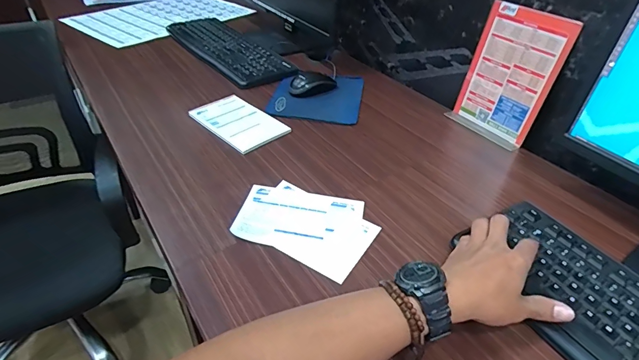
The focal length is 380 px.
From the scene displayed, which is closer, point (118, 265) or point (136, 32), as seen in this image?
point (118, 265)

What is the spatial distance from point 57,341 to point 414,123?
4.094ft

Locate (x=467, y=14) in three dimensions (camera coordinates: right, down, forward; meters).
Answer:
(0.277, -0.309, 0.705)

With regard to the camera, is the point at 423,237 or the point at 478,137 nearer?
the point at 423,237

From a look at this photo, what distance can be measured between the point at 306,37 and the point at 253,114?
1.352 ft

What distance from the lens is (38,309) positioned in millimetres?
863

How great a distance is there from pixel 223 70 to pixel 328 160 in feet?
1.262

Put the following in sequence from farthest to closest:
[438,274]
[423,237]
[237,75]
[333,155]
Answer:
[237,75] → [333,155] → [423,237] → [438,274]

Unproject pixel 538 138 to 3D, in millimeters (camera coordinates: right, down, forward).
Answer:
(382, -71, 657)

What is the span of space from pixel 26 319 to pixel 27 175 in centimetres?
41.3

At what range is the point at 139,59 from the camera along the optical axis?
40.21 inches

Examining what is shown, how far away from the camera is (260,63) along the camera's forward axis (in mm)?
868

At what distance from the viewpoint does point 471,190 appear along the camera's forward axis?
0.597m

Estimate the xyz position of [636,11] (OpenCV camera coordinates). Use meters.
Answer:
(0.360, -0.191, 0.429)

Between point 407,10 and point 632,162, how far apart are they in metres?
0.533

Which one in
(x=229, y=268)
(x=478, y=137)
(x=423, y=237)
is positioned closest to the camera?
(x=229, y=268)

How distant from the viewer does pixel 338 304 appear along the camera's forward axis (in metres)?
0.330

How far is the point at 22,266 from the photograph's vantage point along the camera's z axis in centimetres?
88.4

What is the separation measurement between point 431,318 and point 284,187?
0.294 metres

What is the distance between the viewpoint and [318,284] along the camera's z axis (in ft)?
1.418

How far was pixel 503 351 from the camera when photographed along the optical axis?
14.79 inches

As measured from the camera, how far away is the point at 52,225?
36.76 inches

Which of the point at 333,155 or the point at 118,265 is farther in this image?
the point at 118,265
